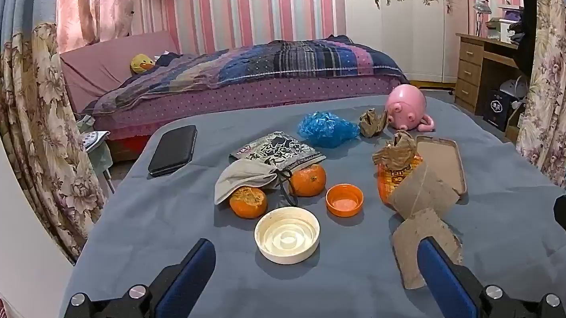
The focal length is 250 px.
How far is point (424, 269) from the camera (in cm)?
9.9
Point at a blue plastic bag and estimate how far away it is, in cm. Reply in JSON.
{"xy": [322, 129], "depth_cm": 37.2}
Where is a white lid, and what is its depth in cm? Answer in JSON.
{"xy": [287, 234], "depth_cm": 23.4}
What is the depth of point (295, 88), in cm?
125.3
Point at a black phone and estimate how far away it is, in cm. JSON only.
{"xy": [174, 153], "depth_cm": 38.3}
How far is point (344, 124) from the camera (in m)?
0.38
